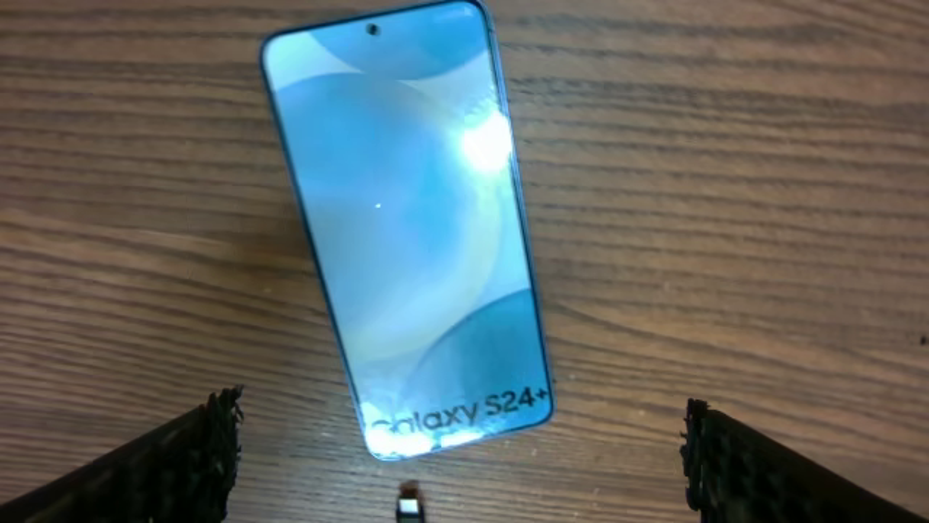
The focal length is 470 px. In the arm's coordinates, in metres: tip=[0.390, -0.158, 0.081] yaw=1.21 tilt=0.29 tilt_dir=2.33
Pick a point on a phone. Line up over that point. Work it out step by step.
Phone: at (385, 79)
Going straight down, the gripper lands at: (435, 312)
Offset right in the picture ≈ -0.016 m
Offset up in the picture ≈ 0.079 m
Picture right, in the arm's axes = (cos(yaw), sin(yaw)) = (cos(1.21), sin(1.21)) = (0.353, 0.936)
Picture up, in the arm's axes = (-sin(yaw), cos(yaw)) = (-0.936, 0.353)
Move = offset right × picture right + offset up × picture up = -0.016 × (0.353, 0.936) + 0.079 × (-0.936, 0.353) = (-0.080, 0.013) m
Target = tip + move = (0.390, -0.158) + (-0.080, 0.013) = (0.310, -0.145) m
Length of the move = √((-0.080)² + 0.013²) = 0.081 m
Lined up before the move (within 0.02 m)? 0.081 ≥ 0.02, so no
